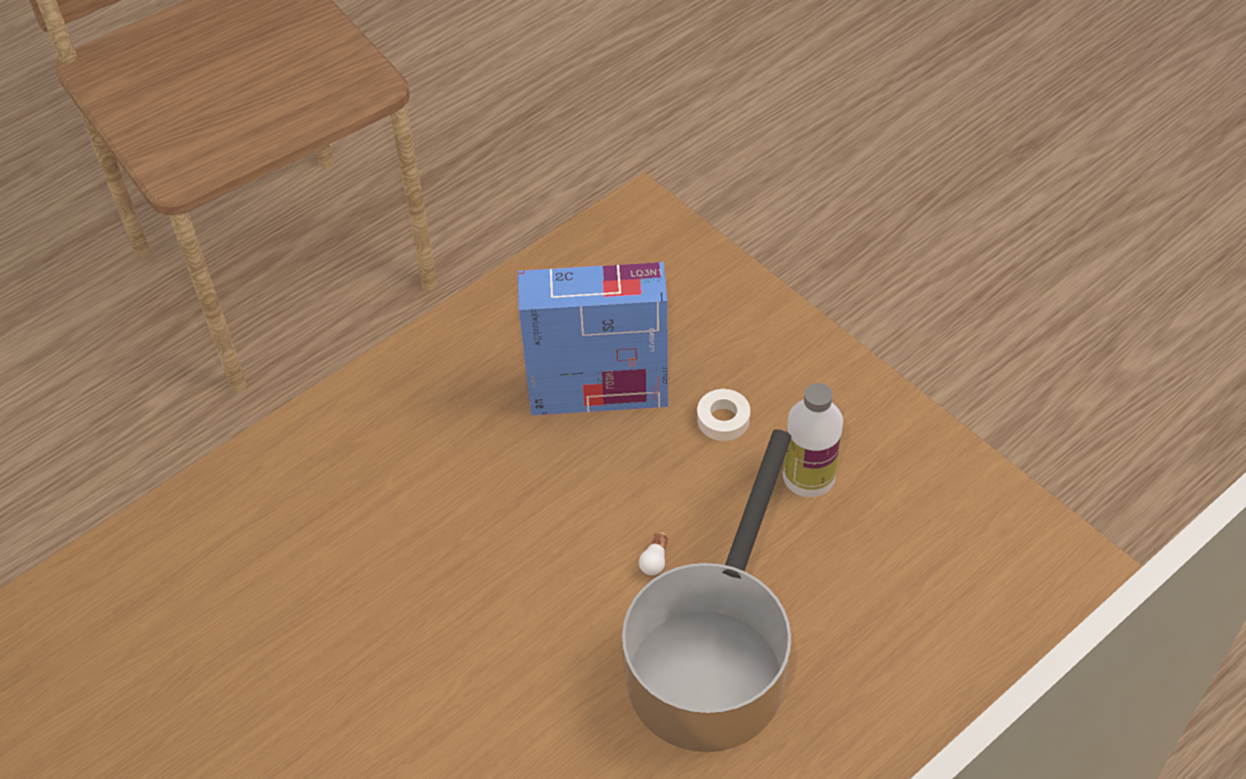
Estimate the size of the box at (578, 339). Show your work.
True size ≈ 16.1 cm
Edges: (523, 343), (666, 334)
Size in the image = √((666 - 523)² + (343 - 334)²) = 143 px
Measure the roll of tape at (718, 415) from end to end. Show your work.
True size ≈ 6.0 cm
Edges: (697, 415), (749, 415)
Size in the image = 749 - 697 = 52 px
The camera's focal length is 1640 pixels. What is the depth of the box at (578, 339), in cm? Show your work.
Distance = focal length × true size / size in the image = 1640 × 16.1 / 143 = 184.6 cm
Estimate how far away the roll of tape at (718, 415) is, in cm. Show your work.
Distance = focal length × true size / size in the image = 1640 × 6.0 / 52 = 189.2 cm
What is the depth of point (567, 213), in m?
3.006
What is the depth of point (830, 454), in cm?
180.5
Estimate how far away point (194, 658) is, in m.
1.759
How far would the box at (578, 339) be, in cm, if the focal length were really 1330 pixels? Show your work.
Distance = focal length × true size / size in the image = 1330 × 16.1 / 143 = 149.7 cm
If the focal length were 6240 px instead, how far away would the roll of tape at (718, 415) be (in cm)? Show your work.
Distance = focal length × true size / size in the image = 6240 × 6.0 / 52 = 720.0 cm
